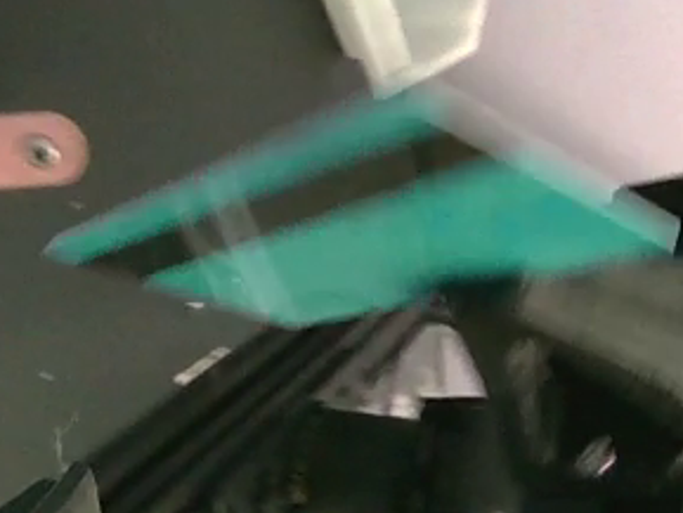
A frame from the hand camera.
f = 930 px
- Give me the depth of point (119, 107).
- 35 cm.
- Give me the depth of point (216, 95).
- 42 cm.
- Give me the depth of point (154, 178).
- 38 cm.
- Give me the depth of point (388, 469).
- 48 cm.
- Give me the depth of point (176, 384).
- 41 cm.
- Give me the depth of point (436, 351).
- 80 cm.
